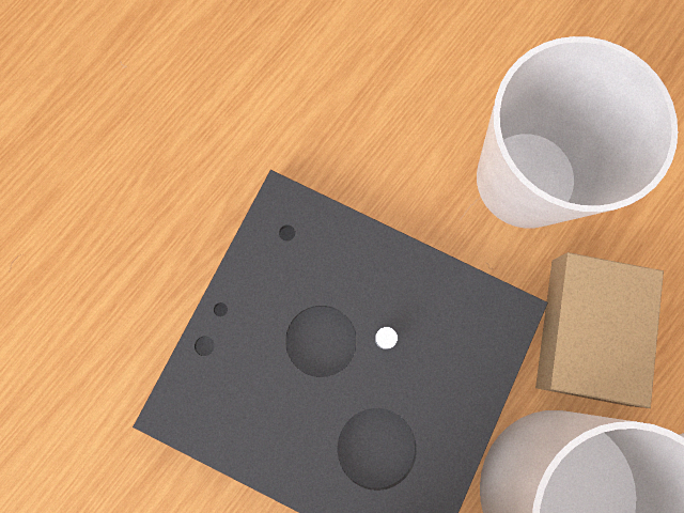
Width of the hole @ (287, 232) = 1.0 centimeters
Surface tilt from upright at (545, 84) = 9°
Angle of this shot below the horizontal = 79°
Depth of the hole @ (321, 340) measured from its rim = 0.7 centimeters
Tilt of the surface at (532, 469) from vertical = 0°
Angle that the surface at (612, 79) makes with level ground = 81°
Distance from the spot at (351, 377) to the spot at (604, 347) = 14.2 centimeters
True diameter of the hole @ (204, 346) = 1.1 centimeters
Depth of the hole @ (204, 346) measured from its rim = 0.4 centimeters
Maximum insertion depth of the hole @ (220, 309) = 0.5 centimeters
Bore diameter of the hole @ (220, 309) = 0.8 centimeters
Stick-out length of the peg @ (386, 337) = 0.9 centimeters
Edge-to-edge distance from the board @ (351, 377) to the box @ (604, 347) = 0.4 centimeters
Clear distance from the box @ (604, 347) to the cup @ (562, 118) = 1.8 centimeters
